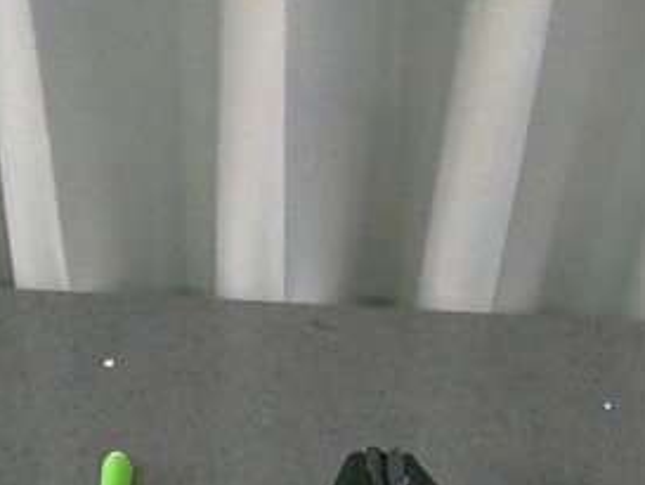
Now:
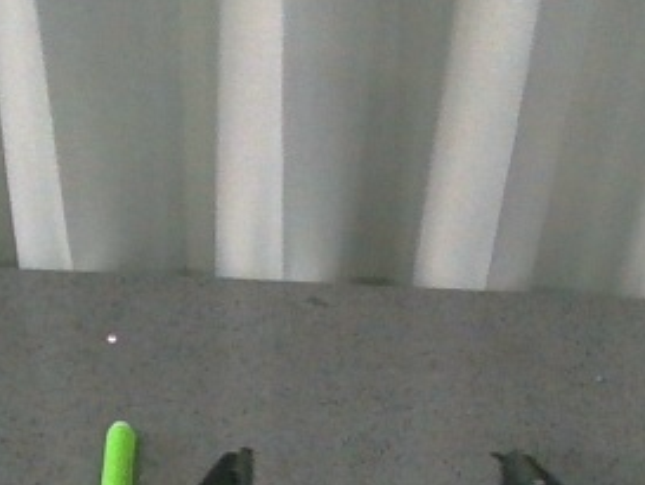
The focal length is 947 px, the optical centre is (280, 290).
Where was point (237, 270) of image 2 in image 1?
[238, 291]
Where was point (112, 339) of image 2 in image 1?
[109, 363]
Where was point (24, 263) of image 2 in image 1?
[20, 283]
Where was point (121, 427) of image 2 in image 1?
[118, 456]
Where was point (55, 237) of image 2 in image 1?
[52, 256]
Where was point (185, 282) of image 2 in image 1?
[184, 303]
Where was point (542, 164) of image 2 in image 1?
[549, 184]
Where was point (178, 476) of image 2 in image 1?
out of view
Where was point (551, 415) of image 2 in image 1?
[559, 444]
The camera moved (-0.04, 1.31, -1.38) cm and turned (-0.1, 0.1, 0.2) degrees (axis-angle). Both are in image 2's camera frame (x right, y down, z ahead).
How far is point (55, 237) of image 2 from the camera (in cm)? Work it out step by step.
Same point in image 1: (52, 256)
Lens distortion: small
Corrected for the turn = (52, 256) rotated by (0.1, -0.1, -0.2) degrees = (50, 255)
Disparity in y = 255 − 237 = 18 px
Pixels from centre = 255 − 290 = -35 px
Depth = (focal length × move down − pixels from centre × move ahead) / disparity = (947 × 1.31 − (-35) × (-1.38)) / 18 = (1240.57 − 48.3) / 18 = 1192.27 / 18 = 66.2 cm
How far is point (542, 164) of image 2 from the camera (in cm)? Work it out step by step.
Same point in image 1: (549, 184)
Lens distortion: small
Corrected for the turn = (549, 184) rotated by (0.1, -0.1, -0.2) degrees = (547, 181)
Disparity in y = 181 − 164 = 17 px
Pixels from centre = 181 − 290 = -109 px
Depth = (focal length × move down − pixels from centre × move ahead) / disparity = (947 × 1.31 − (-109) × (-1.38)) / 17 = (1240.57 − 150.42) / 17 = 1090.15 / 17 = 64.1 cm
